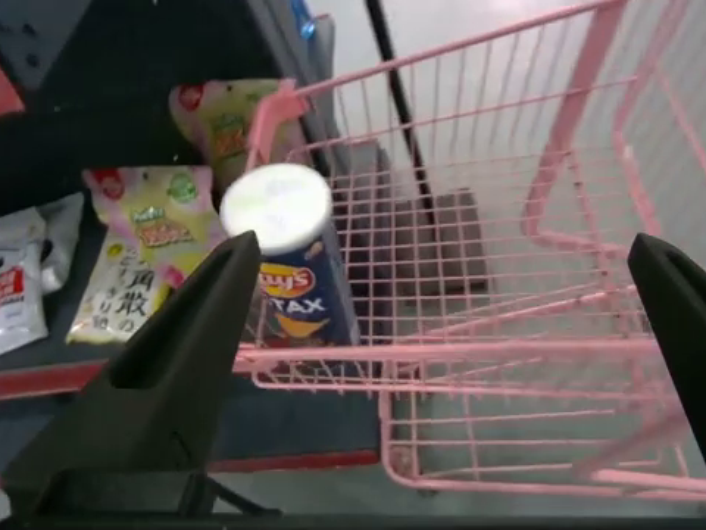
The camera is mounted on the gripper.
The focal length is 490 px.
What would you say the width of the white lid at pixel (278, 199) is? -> I'd say 6.9 cm.
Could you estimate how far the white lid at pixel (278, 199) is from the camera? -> Close to 31.0 cm.
